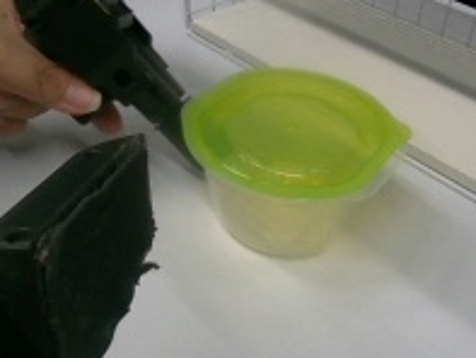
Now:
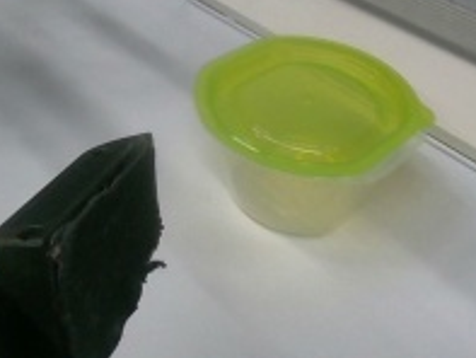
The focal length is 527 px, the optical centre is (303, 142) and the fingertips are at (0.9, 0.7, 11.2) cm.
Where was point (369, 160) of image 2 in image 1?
[352, 182]
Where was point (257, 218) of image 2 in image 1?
[245, 242]
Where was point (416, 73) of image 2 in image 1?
[405, 102]
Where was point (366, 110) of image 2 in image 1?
[347, 134]
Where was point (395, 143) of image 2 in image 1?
[376, 164]
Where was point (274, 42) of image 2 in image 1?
[262, 73]
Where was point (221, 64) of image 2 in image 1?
[211, 93]
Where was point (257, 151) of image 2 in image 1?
[244, 176]
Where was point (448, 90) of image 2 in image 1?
[435, 118]
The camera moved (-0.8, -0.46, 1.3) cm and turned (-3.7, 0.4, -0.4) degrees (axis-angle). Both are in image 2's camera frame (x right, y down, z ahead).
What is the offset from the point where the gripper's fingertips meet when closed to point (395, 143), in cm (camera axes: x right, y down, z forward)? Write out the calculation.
In image 1: (376, 164)
Lens distortion: small
Corrected for the turn = (376, 164) rotated by (3.7, -0.4, 0.4) degrees = (372, 130)
Disparity in x = 372 - 395 = -23 px
Pixels from centre = 372 - 303 = 69 px
Depth = (focal length * move right - pixels from centre * move ahead) / disparity = (527 * (-0.8) - 69 * 1.3) / (-23) = (-421.6 - 89.7) / (-23) = -511.3 / (-23) = 22.2 cm
Right of the camera = (x - centre x) * depth / focal length = (395 - 303) * 22.2 / 527 = 3.9 cm
Down from the camera = (y - centre y) * depth / focal length = (143 - 142) * 22.2 / 527 = 0.0 cm
From the fingertips = (right, down, depth) - fingertips = (3.9, 0.0, 22.2) - (0.9, 0.7, 11.2) = (3.0, -0.7, 11.0) cm
Between the fingers? no
